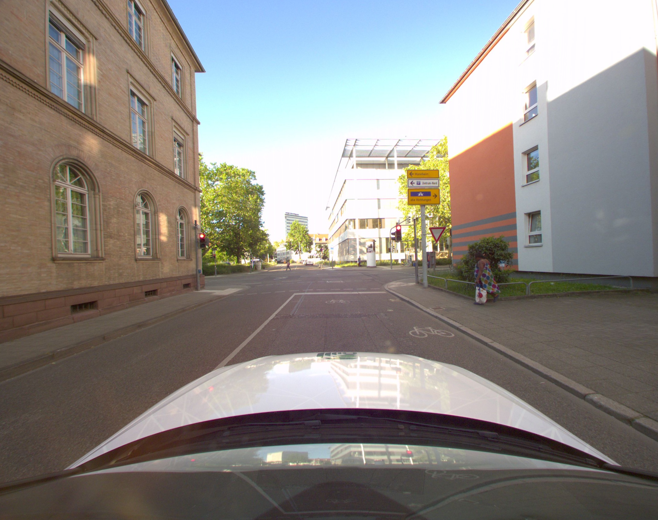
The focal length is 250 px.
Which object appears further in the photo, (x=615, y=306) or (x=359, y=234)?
(x=359, y=234)

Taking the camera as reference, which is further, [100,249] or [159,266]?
[159,266]

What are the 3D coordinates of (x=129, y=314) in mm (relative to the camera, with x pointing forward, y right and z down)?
(7745, -6428, 1748)

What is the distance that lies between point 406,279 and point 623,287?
1032 centimetres

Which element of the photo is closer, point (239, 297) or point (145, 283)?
point (145, 283)

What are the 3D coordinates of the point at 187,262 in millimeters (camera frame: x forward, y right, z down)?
(13493, -7987, 224)

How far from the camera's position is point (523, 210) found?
37.5ft

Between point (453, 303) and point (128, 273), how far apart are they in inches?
448

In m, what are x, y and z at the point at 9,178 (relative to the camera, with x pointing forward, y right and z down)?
(5.47, -7.21, -1.75)

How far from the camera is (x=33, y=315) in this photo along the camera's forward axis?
5.77 m

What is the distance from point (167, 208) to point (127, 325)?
282 inches

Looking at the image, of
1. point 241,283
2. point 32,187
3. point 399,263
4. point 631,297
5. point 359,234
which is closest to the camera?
point 32,187

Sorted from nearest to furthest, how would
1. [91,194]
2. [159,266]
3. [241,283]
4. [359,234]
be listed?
1. [91,194]
2. [159,266]
3. [241,283]
4. [359,234]

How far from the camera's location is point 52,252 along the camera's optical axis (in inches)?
250

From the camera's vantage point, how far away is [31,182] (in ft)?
19.4

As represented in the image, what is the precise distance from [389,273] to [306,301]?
577 inches

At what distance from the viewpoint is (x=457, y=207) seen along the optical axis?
16.5m

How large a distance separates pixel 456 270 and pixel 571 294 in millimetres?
4157

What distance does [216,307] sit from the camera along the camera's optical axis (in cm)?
909

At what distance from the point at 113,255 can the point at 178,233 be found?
4.91 m

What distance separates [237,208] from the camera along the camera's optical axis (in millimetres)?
35105

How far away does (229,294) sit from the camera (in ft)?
42.7

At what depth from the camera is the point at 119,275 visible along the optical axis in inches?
337
